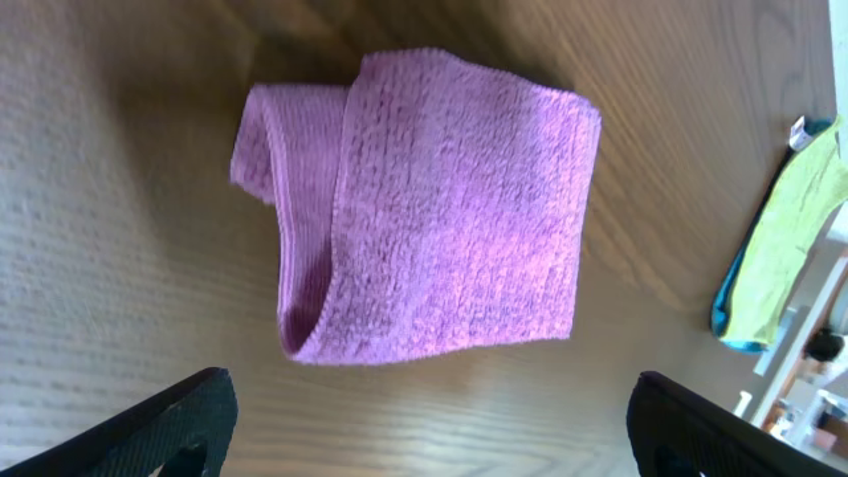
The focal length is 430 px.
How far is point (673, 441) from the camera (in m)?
0.079
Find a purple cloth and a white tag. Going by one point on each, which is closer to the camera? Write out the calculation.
Purple cloth: pixel (419, 167), depth: about 15.0 cm
White tag: pixel (799, 138), depth: about 50.5 cm
Depths: 15.0 < 50.5
Closer to the camera: purple cloth
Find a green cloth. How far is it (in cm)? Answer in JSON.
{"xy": [811, 187], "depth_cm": 58.7}
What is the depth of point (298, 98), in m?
0.135
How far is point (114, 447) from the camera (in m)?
0.061
